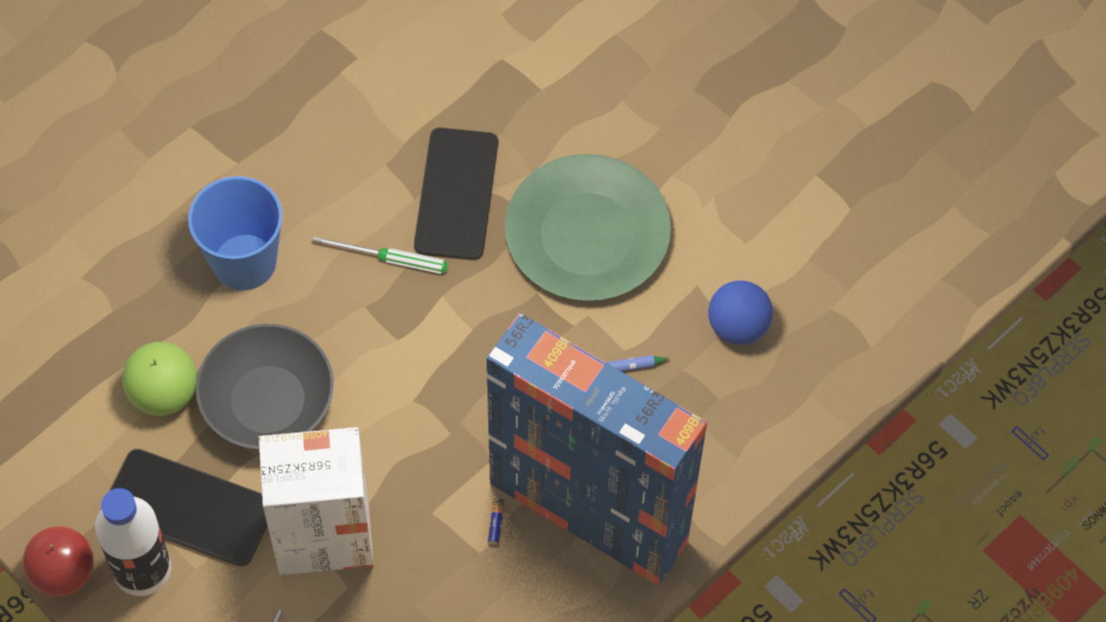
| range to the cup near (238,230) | 8 feet |
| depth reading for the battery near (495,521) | 8 feet |
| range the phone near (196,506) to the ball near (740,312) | 2 feet |
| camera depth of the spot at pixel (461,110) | 9 feet |
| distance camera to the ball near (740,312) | 8 feet |
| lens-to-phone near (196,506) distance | 8 feet |
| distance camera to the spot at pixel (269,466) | 7 feet |
